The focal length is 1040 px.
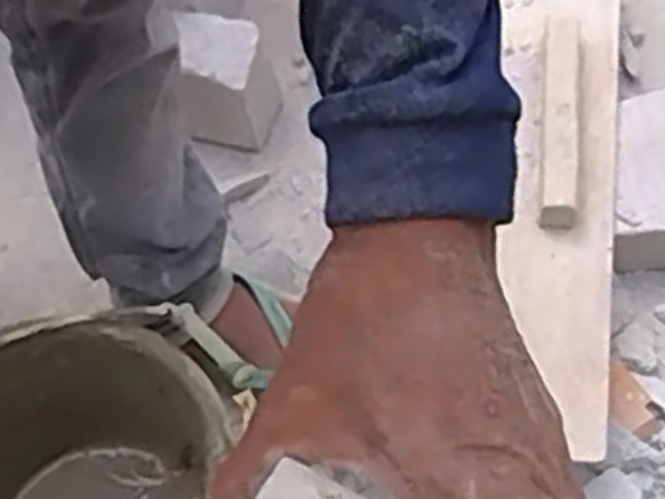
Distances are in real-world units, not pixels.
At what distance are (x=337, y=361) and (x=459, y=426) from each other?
0.043 m

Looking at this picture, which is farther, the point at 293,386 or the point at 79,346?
the point at 79,346

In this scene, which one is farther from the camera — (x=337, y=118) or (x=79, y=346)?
(x=79, y=346)

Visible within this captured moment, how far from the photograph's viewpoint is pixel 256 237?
1048mm

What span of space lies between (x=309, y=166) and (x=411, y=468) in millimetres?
822

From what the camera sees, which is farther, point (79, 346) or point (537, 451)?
point (79, 346)

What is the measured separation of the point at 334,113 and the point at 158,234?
556 mm

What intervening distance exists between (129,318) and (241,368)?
0.332 ft

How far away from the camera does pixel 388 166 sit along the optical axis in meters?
0.318

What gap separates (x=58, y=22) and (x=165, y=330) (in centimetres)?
23.6

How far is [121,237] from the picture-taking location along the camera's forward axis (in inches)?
33.54

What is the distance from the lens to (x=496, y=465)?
0.291m

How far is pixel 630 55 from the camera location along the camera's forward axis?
3.555ft

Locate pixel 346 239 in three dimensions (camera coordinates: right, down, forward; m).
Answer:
(0.005, -0.003, 0.327)

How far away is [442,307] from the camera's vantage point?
1.033 ft

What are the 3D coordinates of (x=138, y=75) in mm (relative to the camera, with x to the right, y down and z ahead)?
(-128, -116, 731)

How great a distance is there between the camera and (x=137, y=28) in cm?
69.3

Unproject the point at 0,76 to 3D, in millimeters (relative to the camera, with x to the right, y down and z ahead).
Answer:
(-355, -185, 1198)

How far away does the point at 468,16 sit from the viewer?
0.330 metres

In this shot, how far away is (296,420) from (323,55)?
0.377 feet

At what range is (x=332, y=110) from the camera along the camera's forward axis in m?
0.324
